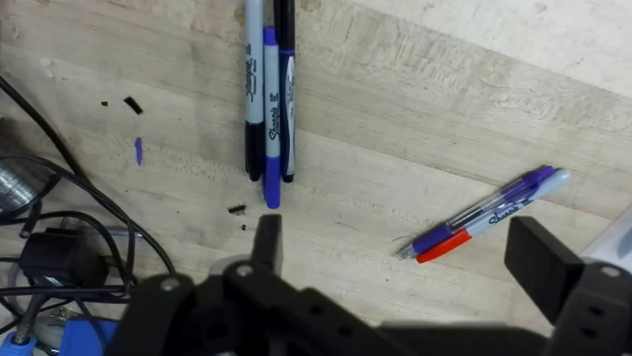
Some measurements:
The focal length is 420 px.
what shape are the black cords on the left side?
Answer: they're long and thin, bending in loose curves.
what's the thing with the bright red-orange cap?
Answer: a marker
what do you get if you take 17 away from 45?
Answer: twenty-eight (28)
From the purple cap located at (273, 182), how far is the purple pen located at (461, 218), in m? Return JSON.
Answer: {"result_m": 0.156}
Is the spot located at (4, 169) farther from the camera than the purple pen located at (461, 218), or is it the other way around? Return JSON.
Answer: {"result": "purple pen"}
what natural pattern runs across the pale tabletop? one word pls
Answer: woodgrain
